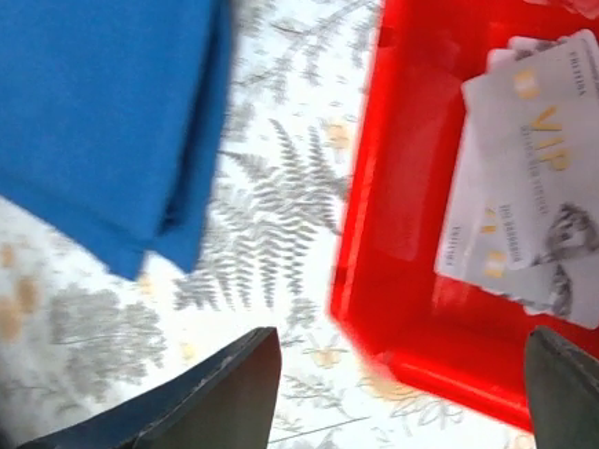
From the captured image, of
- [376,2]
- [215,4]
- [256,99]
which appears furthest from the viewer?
[256,99]

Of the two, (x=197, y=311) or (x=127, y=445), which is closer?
(x=127, y=445)

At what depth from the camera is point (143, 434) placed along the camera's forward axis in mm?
84

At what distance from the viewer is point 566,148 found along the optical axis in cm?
23.1

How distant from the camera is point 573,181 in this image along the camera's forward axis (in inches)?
9.03

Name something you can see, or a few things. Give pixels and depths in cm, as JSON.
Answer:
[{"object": "red bin", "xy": [420, 329], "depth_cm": 26.9}]

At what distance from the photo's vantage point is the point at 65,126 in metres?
0.415

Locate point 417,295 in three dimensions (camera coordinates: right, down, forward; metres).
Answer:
(0.055, 0.033, 0.271)

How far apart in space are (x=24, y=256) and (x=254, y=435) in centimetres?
43.3

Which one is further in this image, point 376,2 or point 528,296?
point 376,2

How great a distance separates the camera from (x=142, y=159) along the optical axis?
370 millimetres

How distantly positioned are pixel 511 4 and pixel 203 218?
0.223 meters

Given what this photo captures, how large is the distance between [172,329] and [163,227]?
0.070m

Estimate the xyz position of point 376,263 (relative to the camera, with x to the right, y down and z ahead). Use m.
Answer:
(0.031, 0.015, 0.232)

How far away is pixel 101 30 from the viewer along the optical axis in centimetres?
38.0

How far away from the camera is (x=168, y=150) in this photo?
35.5 centimetres

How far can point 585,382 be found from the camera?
94 mm

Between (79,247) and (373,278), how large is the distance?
0.296 metres
